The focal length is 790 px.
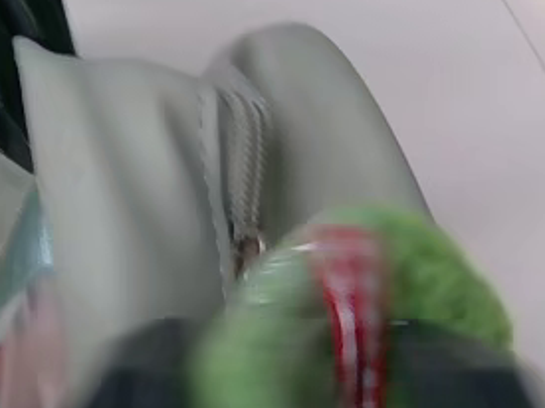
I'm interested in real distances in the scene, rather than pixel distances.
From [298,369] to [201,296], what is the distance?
0.03 metres

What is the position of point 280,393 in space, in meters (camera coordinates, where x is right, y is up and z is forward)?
(0.001, -0.019, 0.078)

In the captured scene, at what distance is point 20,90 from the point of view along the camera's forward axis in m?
0.15

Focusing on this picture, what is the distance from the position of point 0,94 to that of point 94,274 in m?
0.06

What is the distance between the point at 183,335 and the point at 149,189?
0.111 feet

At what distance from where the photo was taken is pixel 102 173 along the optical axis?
0.373ft

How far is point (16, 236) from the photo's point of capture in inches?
5.36

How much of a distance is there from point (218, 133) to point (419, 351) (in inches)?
2.37

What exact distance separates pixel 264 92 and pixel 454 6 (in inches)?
12.74

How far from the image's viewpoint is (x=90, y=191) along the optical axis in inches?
4.41

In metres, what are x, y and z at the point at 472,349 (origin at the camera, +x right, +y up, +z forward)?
(0.021, -0.016, 0.084)

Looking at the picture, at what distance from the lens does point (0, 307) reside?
13.7 cm

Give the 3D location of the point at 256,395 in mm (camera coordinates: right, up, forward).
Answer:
(-2, -19, 77)

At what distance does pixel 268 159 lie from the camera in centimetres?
13.6

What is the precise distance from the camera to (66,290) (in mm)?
106

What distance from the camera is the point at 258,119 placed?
5.36 inches

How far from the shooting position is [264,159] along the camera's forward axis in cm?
13.5
